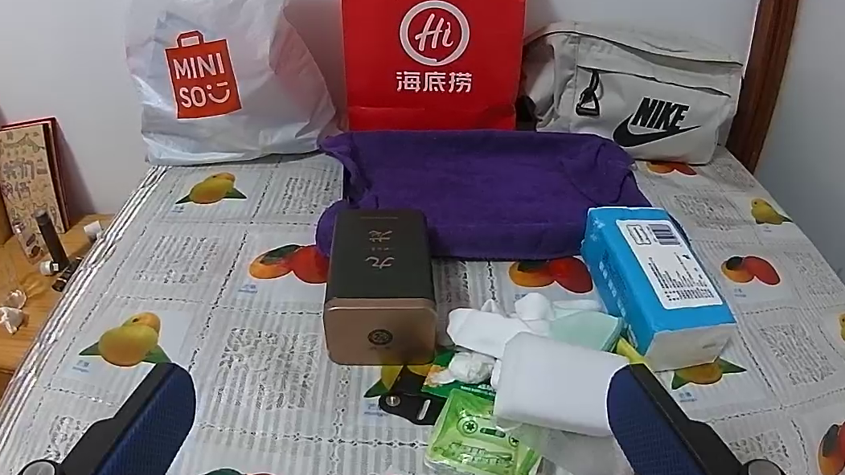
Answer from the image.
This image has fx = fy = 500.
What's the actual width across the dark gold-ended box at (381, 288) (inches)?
3.1in
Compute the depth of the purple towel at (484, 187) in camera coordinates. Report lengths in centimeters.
57.2cm
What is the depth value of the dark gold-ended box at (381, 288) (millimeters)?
350mm
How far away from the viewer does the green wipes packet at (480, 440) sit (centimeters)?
28.8cm
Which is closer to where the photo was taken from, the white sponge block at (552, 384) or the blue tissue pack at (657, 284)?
The white sponge block
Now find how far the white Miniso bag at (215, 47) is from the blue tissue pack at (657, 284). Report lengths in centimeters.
49.6cm
